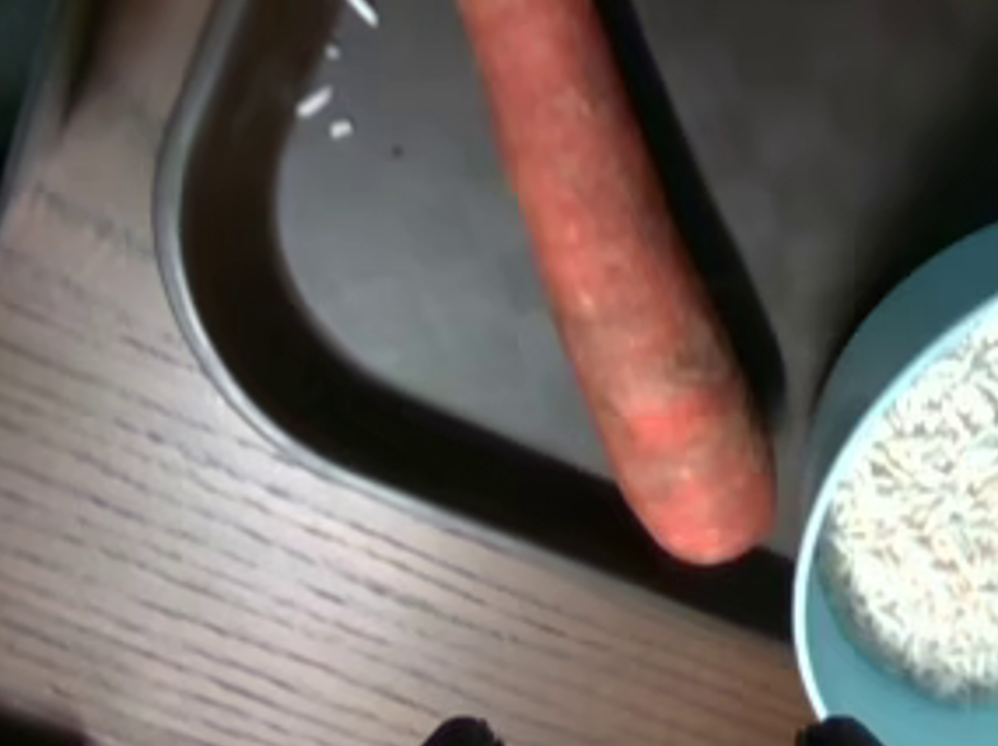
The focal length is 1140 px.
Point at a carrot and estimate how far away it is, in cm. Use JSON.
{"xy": [635, 316], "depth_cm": 17.8}
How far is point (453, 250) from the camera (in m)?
0.20
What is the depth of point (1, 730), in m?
0.24
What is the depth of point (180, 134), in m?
0.17
